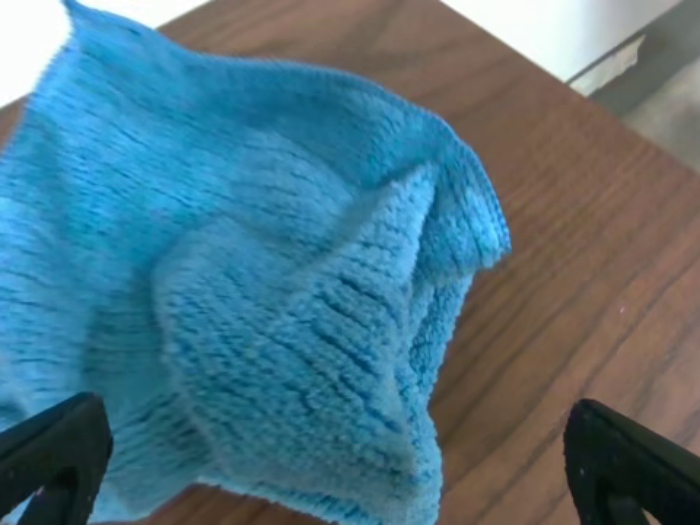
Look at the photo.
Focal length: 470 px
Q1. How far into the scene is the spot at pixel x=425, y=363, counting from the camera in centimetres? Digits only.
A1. 16

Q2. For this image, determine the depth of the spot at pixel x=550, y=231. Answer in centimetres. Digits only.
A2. 19

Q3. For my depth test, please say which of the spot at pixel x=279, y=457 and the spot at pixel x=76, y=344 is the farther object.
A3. spot at pixel x=76, y=344

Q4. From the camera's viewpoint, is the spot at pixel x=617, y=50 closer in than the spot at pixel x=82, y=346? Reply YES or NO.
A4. NO

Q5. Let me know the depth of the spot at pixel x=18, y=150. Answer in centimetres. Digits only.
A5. 14

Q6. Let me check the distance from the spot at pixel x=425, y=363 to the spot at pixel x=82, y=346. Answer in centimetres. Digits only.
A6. 10

